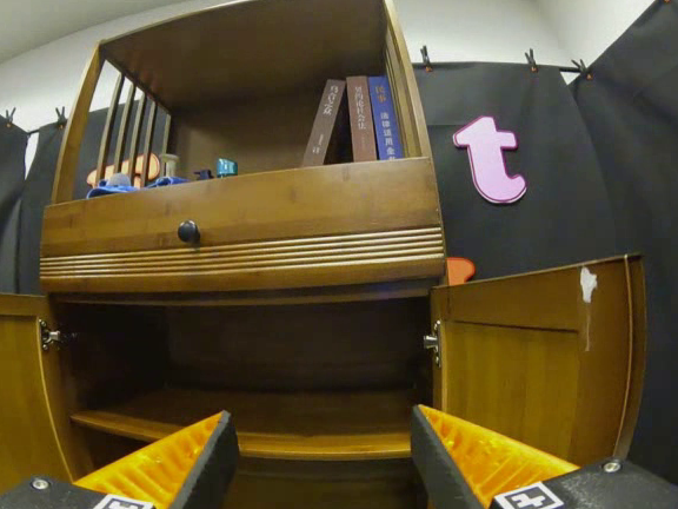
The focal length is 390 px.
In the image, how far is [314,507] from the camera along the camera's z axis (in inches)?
26.65

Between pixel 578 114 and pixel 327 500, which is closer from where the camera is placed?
pixel 327 500

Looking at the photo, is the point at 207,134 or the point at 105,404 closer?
the point at 105,404

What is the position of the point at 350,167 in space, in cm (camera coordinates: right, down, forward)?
(1.4, -11.4, 42.7)

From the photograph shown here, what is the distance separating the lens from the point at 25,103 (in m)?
1.767

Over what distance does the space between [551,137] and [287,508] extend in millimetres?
1363

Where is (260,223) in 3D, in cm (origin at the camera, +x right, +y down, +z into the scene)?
(-8.9, -4.0, 42.1)

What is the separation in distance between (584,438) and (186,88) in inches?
40.87

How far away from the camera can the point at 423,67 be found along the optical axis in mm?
1095

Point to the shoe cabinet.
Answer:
[243,229]

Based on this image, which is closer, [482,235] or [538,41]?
[482,235]

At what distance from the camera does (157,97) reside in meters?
0.837

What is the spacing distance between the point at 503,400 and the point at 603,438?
0.123m

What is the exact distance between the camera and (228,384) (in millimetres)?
808

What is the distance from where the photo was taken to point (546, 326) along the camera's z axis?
0.599ft

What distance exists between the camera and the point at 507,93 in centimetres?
105.0

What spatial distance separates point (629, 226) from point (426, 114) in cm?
73.1

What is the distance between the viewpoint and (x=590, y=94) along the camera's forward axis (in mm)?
1017
